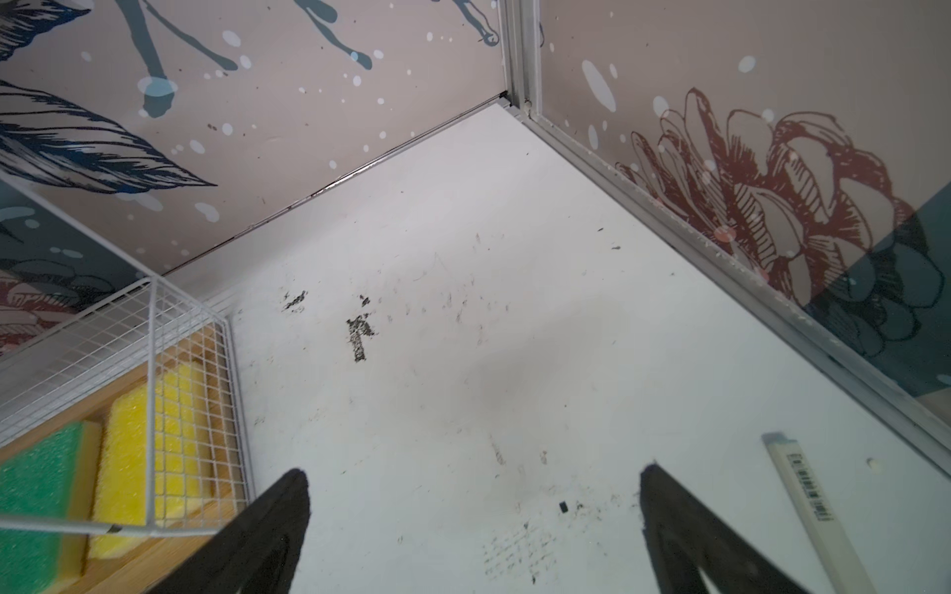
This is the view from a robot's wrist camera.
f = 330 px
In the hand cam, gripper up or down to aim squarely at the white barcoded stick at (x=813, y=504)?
down

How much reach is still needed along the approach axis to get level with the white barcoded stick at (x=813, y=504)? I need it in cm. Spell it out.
six centimetres

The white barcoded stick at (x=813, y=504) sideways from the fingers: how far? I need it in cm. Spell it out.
right by twenty centimetres

